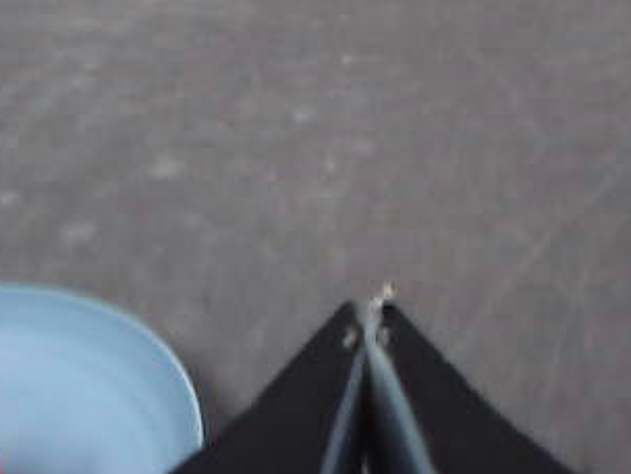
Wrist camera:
Question: How far into the scene is point (368,208), counting from the camera in millimeters? No need to be exact.
Answer: 434 millimeters from the camera.

Question: What's the 3D distance point (302,337) to point (368,208) in millimeters? No need to be exact.
Answer: Around 93 millimeters.

Question: Relative to the camera, is point (430,15) farther off than point (567,84)? Write 1 for yes and 0 for no.
Answer: 1

Question: camera to point (302,337) distance pls
(Unit: millimeters) No need to be exact.
Answer: I'd estimate 362 millimeters.

Question: Is the camera more than 300 millimeters away from point (551,63)? Write 1 for yes and 0 for no.
Answer: 1

Question: Distance from point (430,15) to point (567,84) in millimeters? No need to be exact.
Answer: Just about 145 millimeters.

Question: what depth is point (420,292) at
(Unit: millimeters) No need to be exact.
Answer: I'd say 380 millimeters.

Question: I need the actual distance from point (420,292) to point (551,63), not the on-screen one. (Unit: millimeters) No need to be exact.
Answer: Somewhere around 242 millimeters.

